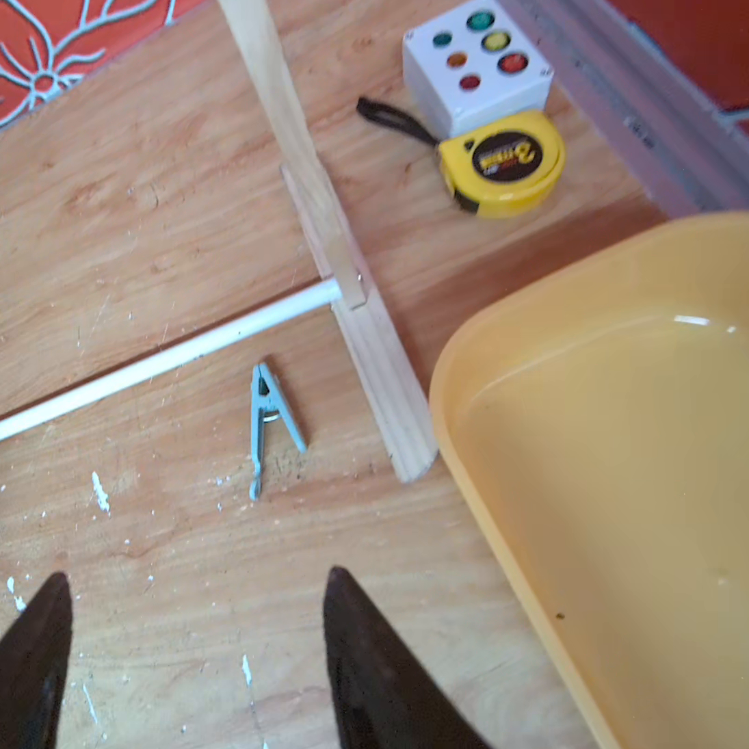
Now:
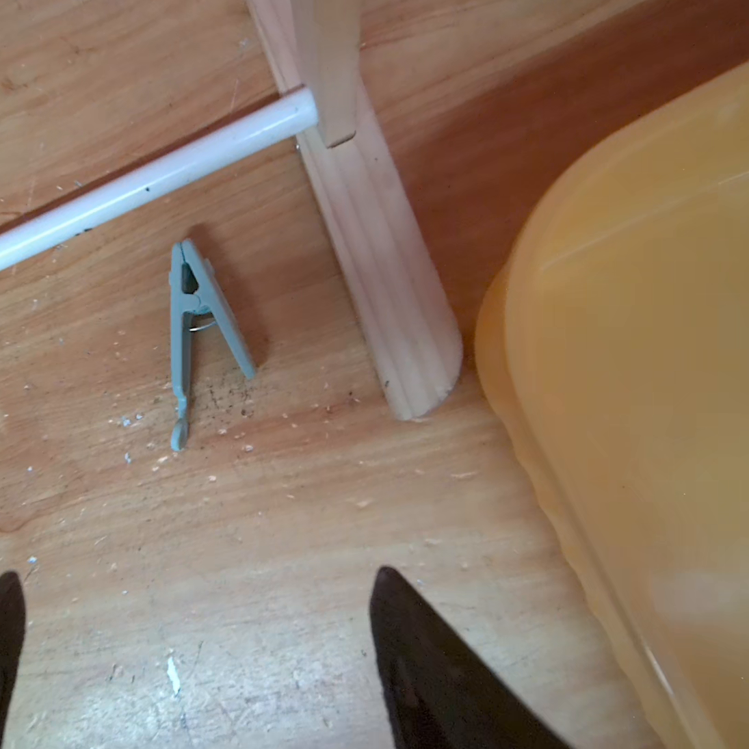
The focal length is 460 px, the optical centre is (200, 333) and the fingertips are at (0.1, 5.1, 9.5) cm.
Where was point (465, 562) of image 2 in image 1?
[454, 588]
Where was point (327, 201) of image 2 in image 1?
[351, 341]
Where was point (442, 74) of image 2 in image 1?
[422, 267]
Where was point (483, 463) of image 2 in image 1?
[464, 516]
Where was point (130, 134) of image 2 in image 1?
[229, 299]
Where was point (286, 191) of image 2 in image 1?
[326, 334]
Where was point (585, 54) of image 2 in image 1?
[510, 256]
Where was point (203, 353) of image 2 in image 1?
[272, 435]
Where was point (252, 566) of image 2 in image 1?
[304, 587]
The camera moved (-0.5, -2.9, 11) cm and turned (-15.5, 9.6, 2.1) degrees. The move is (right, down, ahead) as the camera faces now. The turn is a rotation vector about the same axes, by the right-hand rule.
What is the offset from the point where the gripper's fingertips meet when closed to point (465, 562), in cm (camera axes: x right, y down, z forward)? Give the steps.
Match in image 1: (454, 588)
Lens distortion: small
Corrected for the turn = (454, 588) rotated by (15.5, -9.6, -2.1) degrees = (348, 425)
Parallax in y = 425 - 562 = -137 px
Pixels from centre = 425 - 333 = 92 px
Depth = (focal length * move down - pixels from centre * move ahead) / parallax = (460 * (-2.9) - 92 * 11) / (-137) = (-1334 - 1012) / (-137) = -2346 / (-137) = 17.1 cm
Right of the camera ~ 9.9 cm
Down from the camera ~ 8.0 cm
From the fingertips = (right, down, depth) - fingertips = (9.9, 8.0, 17.1) - (0.1, 5.1, 9.5) = (9.8, 2.9, 7.6) cm
Would closing now pinch that exact spot? no
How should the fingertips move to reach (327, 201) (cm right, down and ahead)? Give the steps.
Match in image 1: (351, 341)
Lens distortion: small
Corrected for the turn = (351, 341) rotated by (15.5, -9.6, -2.1) degrees = (270, 212)
Parallax in x = 270 - 327 = -57 px
Pixels from centre = 270 - 200 = 70 px
Depth = (focal length * move right - pixels from centre * move ahead) / parallax = (460 * (-0.5) - 70 * 11) / (-57) = (-230 - 770) / (-57) = -1000 / (-57) = 17.5 cm
Right of the camera ~ 4.9 cm
Down from the camera ~ -4.7 cm
From the fingertips = (right, down, depth) - fingertips = (4.9, -4.7, 17.5) - (0.1, 5.1, 9.5) = (4.8, -9.8, 8.0) cm
Would closing now pinch that exact spot? no
